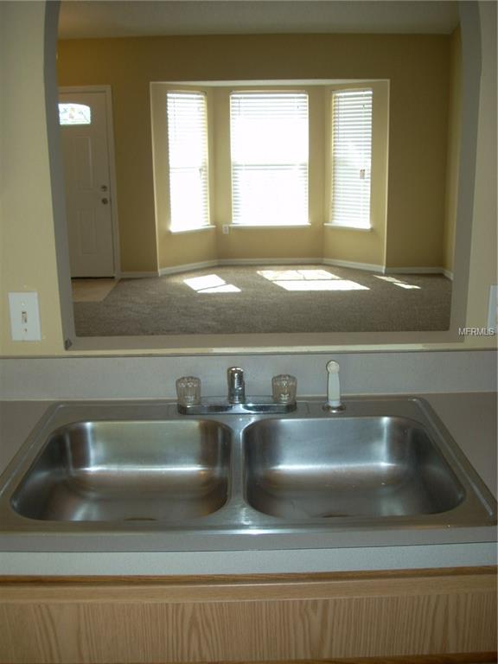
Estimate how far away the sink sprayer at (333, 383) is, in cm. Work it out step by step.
Endpoints: (334, 360), (334, 412)
True size ≈ 11.1 cm
Size in the image = 412 - 360 = 52 px
Focal length ≈ 710 px
Depth = focal length * true size / size in the image = 710 * 11.1 / 52 = 151.6 cm
